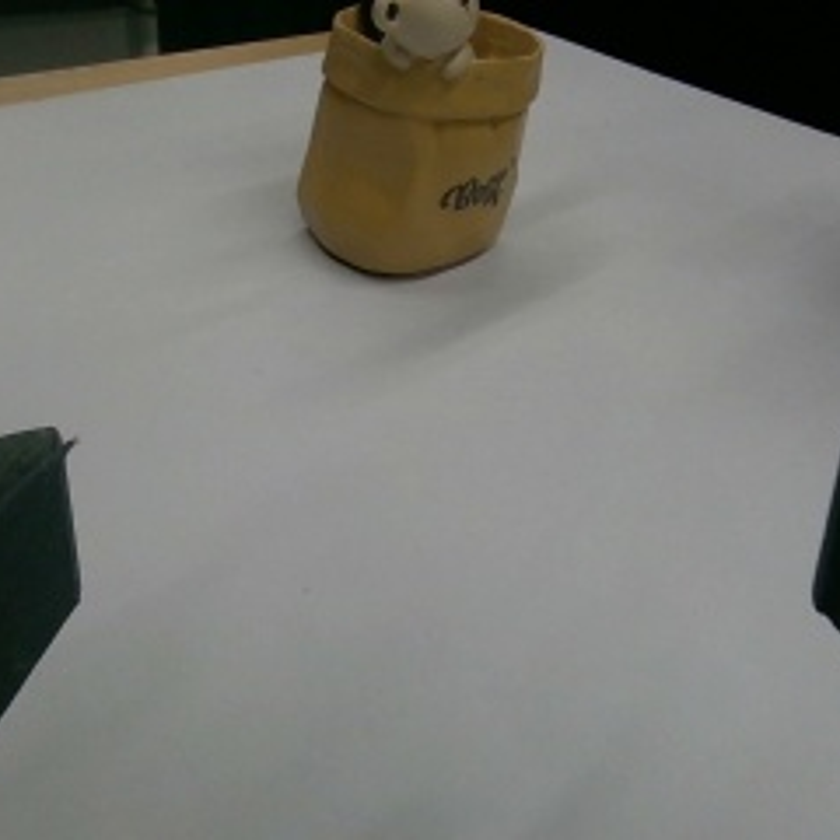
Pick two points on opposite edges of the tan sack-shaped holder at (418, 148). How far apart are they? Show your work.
True size ≈ 7.3 cm
Edges: (390, 276), (432, 63)
Size in the image = √((432 − 390)² + (276 − 63)²) = 217 px
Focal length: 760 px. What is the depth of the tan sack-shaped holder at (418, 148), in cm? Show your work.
Distance = focal length × true size ÷ size in the image = 760 × 7.3 ÷ 217 = 25.6 cm
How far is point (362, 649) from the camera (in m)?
0.165
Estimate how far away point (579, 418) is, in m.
0.233
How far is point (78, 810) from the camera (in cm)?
13.4
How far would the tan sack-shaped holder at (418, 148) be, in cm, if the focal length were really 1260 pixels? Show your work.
Distance = focal length × true size ÷ size in the image = 1260 × 7.3 ÷ 217 = 42.4 cm
